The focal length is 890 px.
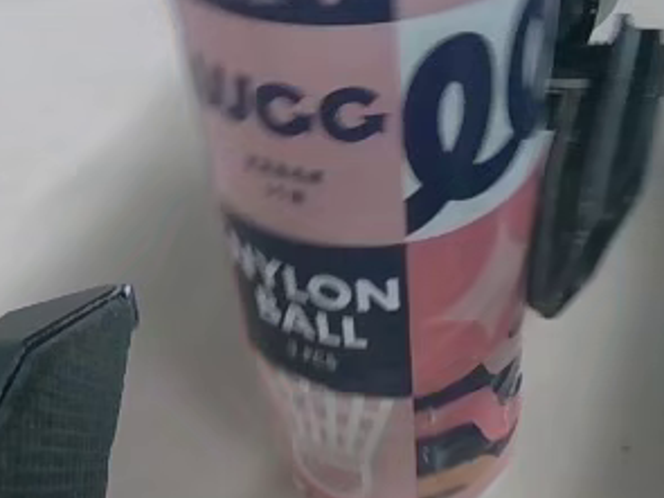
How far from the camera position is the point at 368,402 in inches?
6.65

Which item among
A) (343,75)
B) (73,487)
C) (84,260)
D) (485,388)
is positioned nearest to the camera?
(73,487)

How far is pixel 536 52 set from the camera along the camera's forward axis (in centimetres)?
13.9

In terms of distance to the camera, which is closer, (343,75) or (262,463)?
(343,75)

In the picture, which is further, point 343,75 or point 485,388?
point 485,388

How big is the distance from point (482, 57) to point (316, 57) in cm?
2.5

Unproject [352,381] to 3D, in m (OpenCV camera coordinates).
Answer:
(0.004, 0.025, 0.166)

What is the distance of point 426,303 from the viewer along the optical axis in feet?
0.506

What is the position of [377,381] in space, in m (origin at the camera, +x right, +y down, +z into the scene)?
(0.009, 0.025, 0.165)

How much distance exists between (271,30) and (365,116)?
0.018m

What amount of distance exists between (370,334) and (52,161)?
0.205m

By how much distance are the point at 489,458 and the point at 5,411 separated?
0.145 metres

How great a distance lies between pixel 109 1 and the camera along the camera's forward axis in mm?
431

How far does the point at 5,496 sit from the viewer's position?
6.8 centimetres

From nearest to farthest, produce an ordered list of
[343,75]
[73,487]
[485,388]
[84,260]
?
[73,487], [343,75], [485,388], [84,260]

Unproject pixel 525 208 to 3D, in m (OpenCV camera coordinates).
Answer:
(0.035, -0.007, 0.157)

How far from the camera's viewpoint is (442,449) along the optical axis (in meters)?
0.181

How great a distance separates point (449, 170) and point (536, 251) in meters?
0.039

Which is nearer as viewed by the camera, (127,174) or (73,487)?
(73,487)

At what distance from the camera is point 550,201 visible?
0.556ft

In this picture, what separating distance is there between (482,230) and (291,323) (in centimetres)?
3.9

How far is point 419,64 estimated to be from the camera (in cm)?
12.6

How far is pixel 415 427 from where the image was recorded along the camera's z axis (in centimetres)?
17.4
